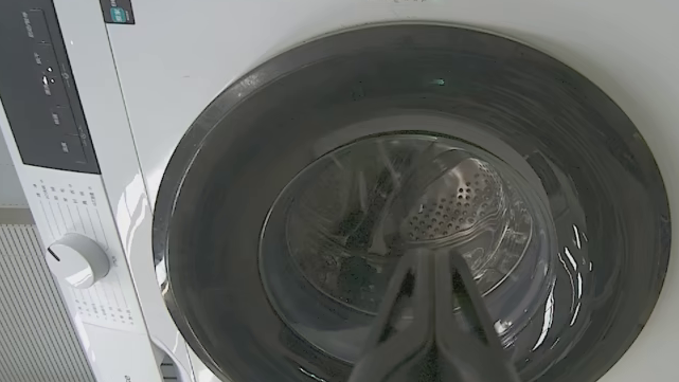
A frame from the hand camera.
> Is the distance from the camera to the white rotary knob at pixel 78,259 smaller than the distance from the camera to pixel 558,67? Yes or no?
No.
